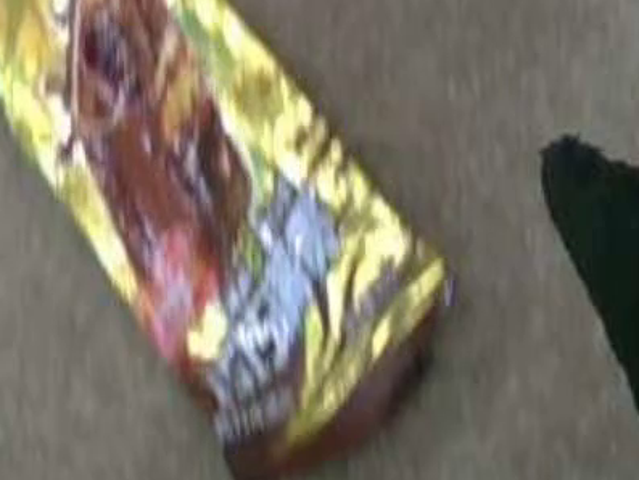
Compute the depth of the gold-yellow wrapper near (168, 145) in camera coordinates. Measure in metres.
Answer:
about 0.239 meters
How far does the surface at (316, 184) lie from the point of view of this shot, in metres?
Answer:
about 0.236 meters
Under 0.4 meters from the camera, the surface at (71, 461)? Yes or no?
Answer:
yes
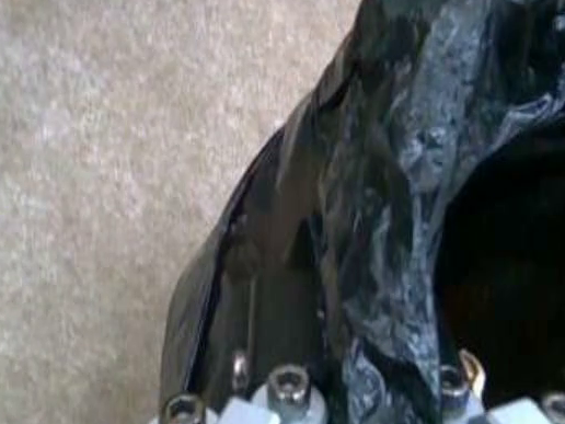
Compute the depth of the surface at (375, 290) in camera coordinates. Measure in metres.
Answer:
about 0.092 meters
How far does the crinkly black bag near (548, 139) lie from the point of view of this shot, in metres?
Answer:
about 0.178 meters
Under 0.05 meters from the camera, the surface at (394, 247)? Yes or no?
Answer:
no
